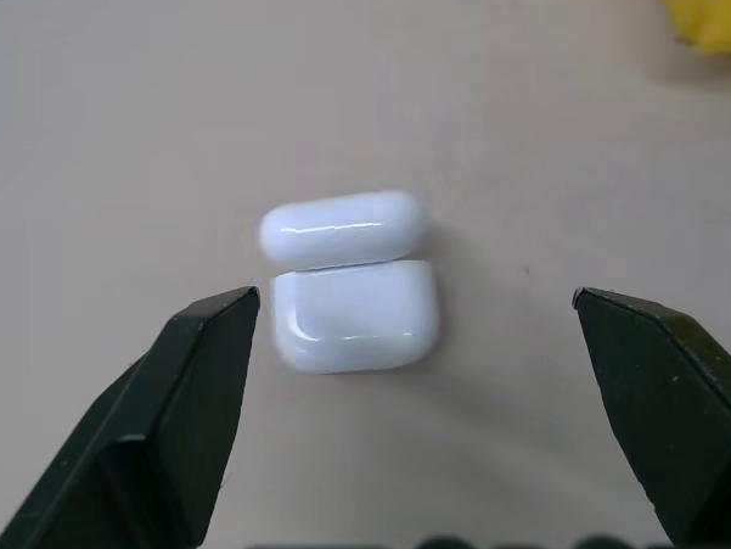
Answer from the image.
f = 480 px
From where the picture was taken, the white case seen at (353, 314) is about 13 centimeters away.
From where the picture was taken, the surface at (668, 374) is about 7 centimeters away.
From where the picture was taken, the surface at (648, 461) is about 8 centimeters away.
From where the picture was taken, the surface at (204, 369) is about 7 centimeters away.
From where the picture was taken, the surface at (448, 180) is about 16 centimeters away.
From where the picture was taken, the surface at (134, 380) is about 6 centimeters away.
